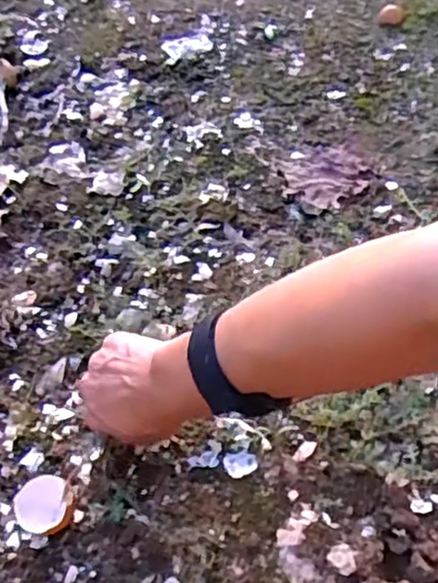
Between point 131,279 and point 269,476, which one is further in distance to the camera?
point 131,279

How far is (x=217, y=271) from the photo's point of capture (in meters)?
0.71

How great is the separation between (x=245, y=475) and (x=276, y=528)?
0.05 meters

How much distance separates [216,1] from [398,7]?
0.970 feet

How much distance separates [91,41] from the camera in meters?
1.08

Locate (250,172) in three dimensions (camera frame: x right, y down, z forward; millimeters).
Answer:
(38, -145, 814)

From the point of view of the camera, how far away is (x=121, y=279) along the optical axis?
706mm

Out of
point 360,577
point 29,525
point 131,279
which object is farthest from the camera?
point 131,279

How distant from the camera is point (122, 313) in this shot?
659mm

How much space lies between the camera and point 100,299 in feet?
2.27

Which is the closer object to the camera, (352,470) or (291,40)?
(352,470)

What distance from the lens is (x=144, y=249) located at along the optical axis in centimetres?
73.2

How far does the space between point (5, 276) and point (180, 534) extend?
1.264 ft

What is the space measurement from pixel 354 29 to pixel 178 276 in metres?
0.56

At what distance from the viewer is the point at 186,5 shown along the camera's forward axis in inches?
44.37

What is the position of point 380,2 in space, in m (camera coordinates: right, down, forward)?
(0.258, -0.463, 1.080)

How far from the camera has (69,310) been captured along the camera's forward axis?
68.7 centimetres

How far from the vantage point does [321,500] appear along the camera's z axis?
515mm

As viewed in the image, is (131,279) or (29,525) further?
(131,279)

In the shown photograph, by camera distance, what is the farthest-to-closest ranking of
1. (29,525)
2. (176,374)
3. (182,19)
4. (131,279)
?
(182,19) > (131,279) > (29,525) > (176,374)

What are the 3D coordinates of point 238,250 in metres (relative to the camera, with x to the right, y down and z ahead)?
(0.021, -0.045, 0.728)

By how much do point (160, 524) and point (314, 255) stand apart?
33.6cm

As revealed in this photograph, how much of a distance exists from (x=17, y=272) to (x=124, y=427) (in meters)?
0.34
